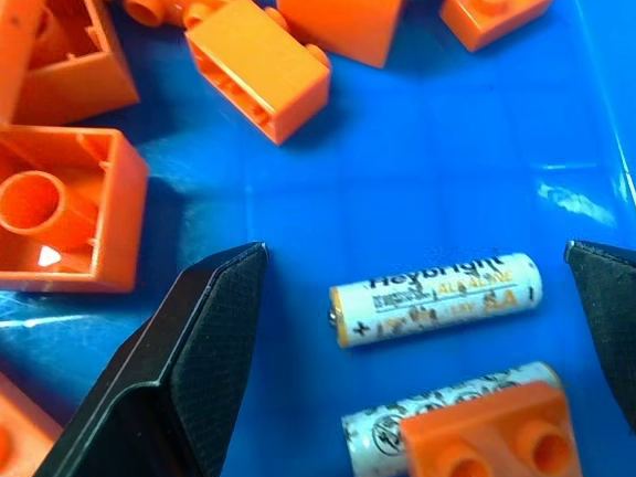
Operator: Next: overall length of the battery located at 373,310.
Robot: 4.9 cm
